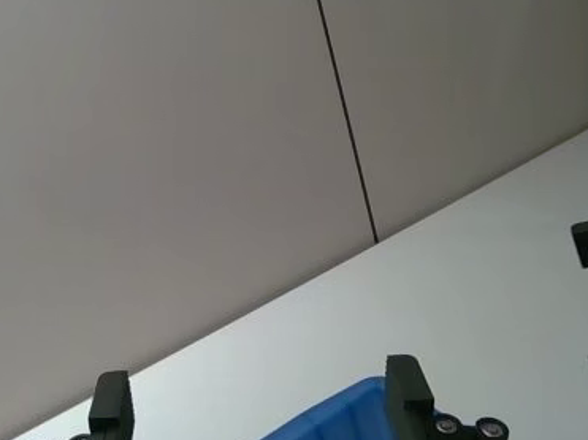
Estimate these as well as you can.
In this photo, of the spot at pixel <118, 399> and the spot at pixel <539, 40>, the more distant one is the spot at pixel <539, 40>.
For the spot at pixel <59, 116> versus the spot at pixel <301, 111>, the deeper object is the spot at pixel <301, 111>.
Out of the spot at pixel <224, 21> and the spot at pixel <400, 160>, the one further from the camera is the spot at pixel <400, 160>.
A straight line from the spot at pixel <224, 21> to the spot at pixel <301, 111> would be 115 millimetres long.
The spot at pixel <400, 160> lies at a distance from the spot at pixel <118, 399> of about 537 millimetres.
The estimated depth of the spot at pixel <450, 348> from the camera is 491 millimetres.
